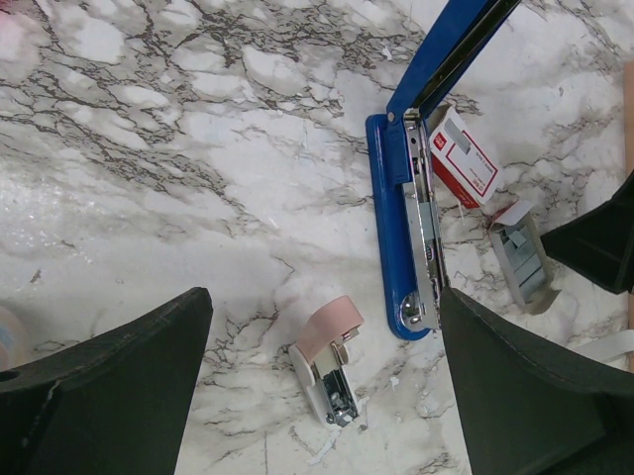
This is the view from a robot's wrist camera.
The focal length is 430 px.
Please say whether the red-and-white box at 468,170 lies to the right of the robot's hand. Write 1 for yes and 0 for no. 1
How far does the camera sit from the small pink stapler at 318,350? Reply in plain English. 21.8 cm or so.
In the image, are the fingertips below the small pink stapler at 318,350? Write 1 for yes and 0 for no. 0.
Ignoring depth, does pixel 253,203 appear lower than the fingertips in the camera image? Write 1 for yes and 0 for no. 0.
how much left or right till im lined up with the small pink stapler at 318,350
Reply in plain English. My estimate is 0.6 cm left.
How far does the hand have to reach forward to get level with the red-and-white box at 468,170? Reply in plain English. 15.1 cm ahead.
